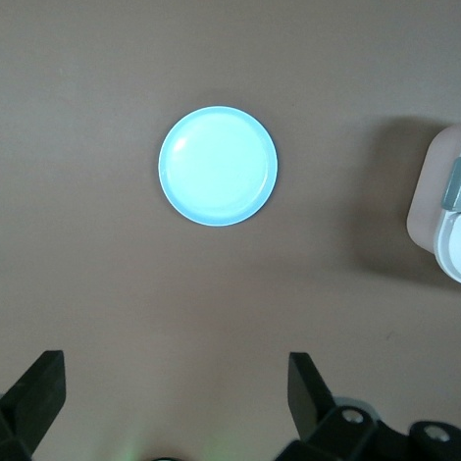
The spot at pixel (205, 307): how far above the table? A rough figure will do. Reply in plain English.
Measured up from the table, the spot at pixel (205, 307) is at 0.00 m.

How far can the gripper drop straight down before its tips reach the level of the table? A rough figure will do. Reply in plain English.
The tool tip's height over the table is 0.47 m.

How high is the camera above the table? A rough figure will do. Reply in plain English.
The lens's height over the table is 0.62 m.

